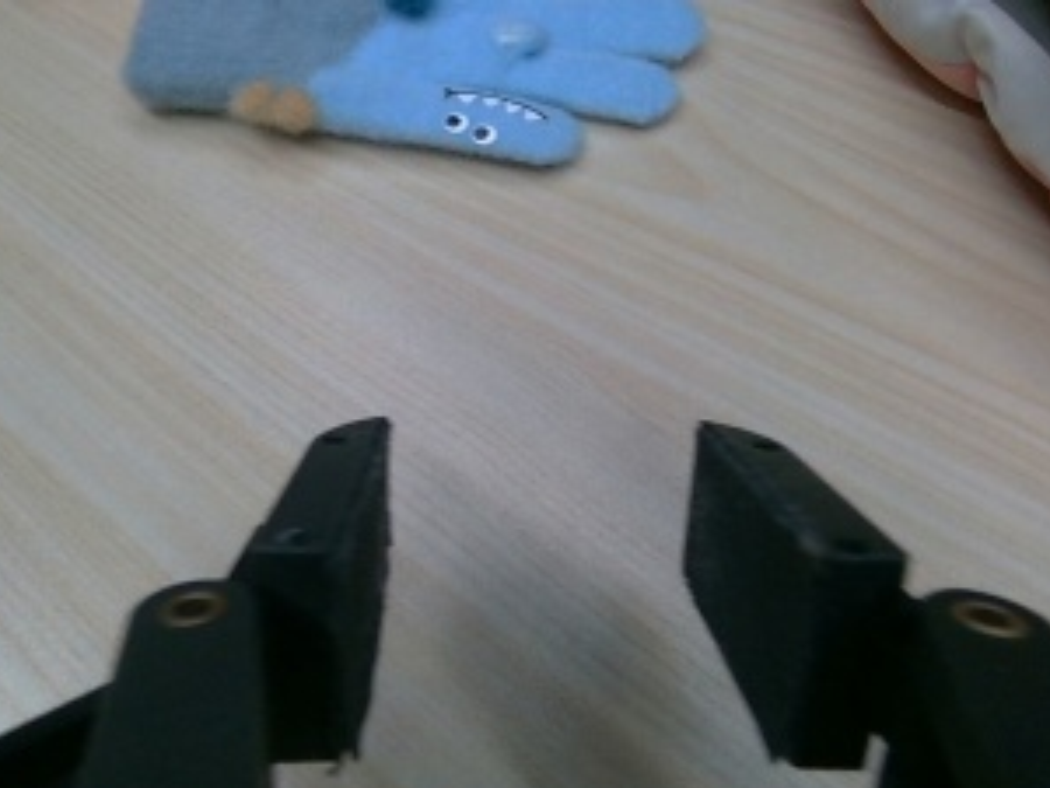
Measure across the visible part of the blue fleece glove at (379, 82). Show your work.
Real size ≈ 12.8 cm
Edges: (127, 82), (673, 82)
Apparent size = 673 - 127 = 546 px
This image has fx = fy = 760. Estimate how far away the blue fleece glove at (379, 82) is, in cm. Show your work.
Depth = focal length × real size / apparent size = 760 × 12.8 / 546 = 17.8 cm
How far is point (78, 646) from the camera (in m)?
0.122
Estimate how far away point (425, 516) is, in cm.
13.2
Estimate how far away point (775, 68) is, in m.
0.190
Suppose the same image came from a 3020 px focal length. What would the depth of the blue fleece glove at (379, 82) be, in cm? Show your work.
Depth = focal length × real size / apparent size = 3020 × 12.8 / 546 = 70.8 cm
